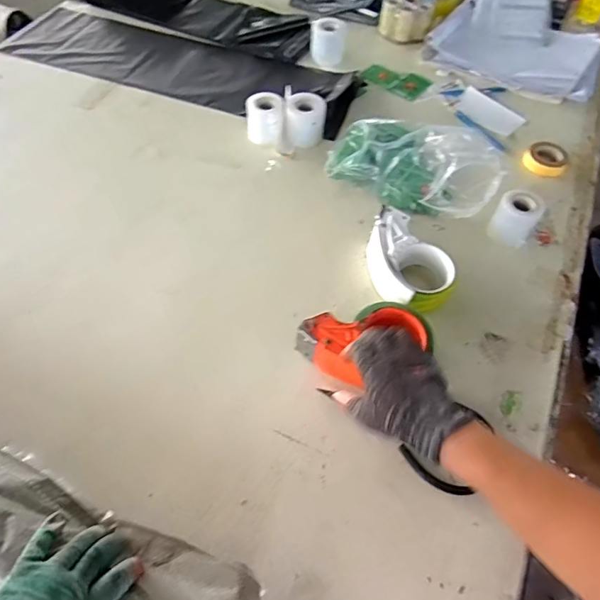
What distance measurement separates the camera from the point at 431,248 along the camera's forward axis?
0.630 m

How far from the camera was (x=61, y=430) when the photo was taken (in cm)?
52.6

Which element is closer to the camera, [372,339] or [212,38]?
[372,339]

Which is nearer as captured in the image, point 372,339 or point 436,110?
point 372,339

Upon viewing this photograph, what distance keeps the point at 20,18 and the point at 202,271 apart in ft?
2.623

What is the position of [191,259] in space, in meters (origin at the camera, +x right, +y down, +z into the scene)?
(-0.154, -0.057, 0.649)

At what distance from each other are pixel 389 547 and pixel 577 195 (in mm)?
625

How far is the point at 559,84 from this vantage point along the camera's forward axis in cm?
83.4

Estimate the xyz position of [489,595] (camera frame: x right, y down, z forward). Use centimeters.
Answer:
(19.0, 29.7, 46.0)

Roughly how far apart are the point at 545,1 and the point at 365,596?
1075 mm

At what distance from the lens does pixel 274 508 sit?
1.655 ft

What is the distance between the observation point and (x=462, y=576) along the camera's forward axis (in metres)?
0.470

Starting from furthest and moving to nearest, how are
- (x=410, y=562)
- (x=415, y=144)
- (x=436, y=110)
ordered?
(x=436, y=110), (x=415, y=144), (x=410, y=562)

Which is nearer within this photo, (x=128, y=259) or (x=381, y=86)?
(x=128, y=259)

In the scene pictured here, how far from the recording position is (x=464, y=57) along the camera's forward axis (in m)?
0.920

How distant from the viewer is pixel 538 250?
2.314ft

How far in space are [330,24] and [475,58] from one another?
0.959ft

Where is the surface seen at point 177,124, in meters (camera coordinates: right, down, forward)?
(-0.215, -0.308, 0.808)

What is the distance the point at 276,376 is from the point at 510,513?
304 millimetres

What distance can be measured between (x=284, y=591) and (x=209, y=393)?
0.770 ft

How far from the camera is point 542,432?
0.555 meters

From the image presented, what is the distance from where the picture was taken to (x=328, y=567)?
478 millimetres

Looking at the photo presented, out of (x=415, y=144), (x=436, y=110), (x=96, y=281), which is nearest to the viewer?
(x=96, y=281)
